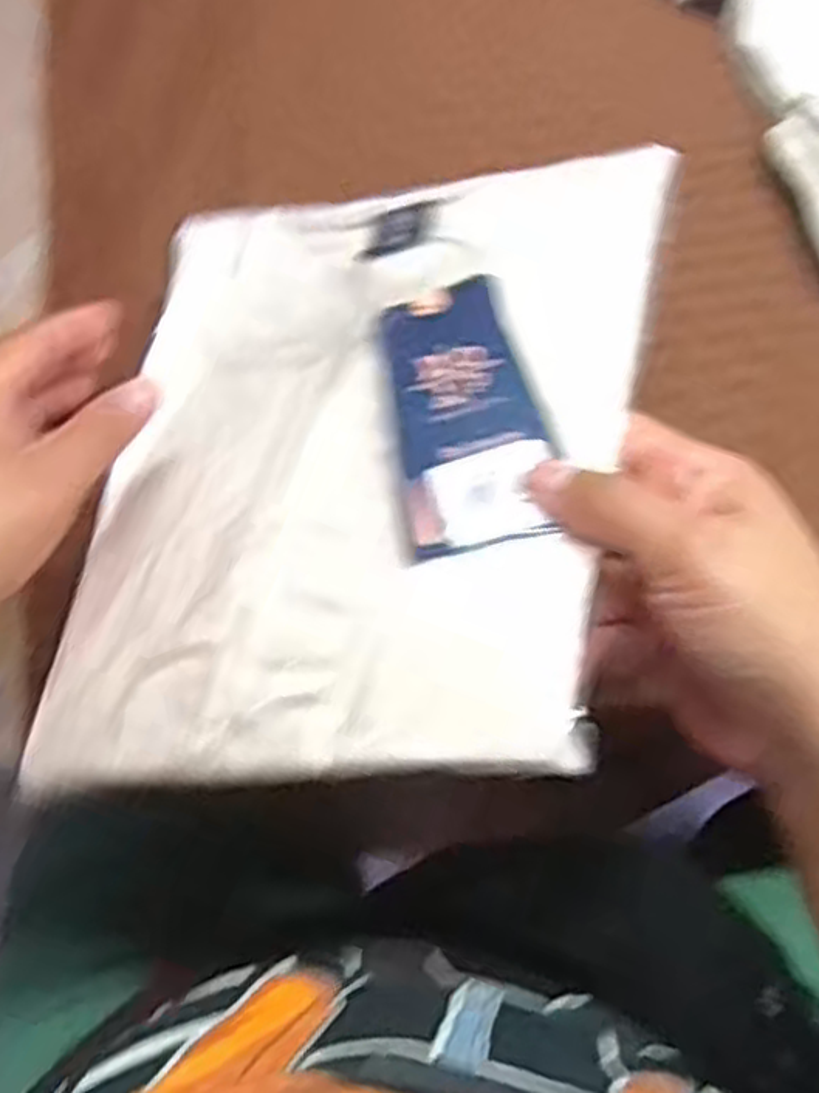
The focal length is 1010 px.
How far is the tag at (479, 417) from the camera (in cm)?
32.4
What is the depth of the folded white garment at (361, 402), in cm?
34.9
